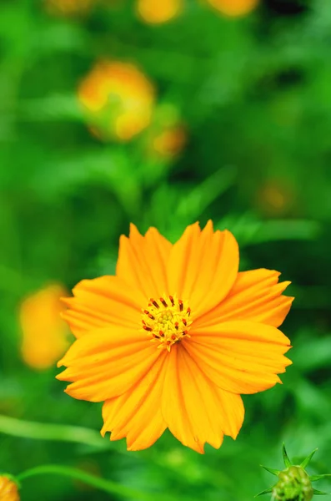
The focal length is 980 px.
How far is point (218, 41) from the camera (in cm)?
57.4
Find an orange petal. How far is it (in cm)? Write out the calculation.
Pixel: (240, 355)
Opposite edges: (184, 346), (291, 362)
Apparent span = √((291 − 184)² + (362 − 346)²) = 108 px
Real span ≈ 2.8 cm
Distance = focal length × real span / apparent span = 980 × 2.8 / 108 = 25.4 cm
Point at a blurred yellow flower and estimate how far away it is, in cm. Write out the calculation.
Pixel: (43, 327)
Opposite edges: (39, 369), (47, 286)
Apparent span = √((47 − 39)² + (369 − 286)²) = 83 px
Real span ≈ 3.9 cm
Distance = focal length × real span / apparent span = 980 × 3.9 / 83 = 46.0 cm
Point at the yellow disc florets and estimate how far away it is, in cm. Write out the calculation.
Pixel: (167, 321)
Opposite edges: (166, 297), (168, 351)
Apparent span = √((168 − 166)² + (351 − 297)²) = 54 px
Real span ≈ 1.5 cm
Distance = focal length × real span / apparent span = 980 × 1.5 / 54 = 27.2 cm
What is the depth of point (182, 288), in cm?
27.2
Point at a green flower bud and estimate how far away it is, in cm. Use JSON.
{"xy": [293, 485], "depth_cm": 23.1}
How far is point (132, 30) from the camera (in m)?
0.601
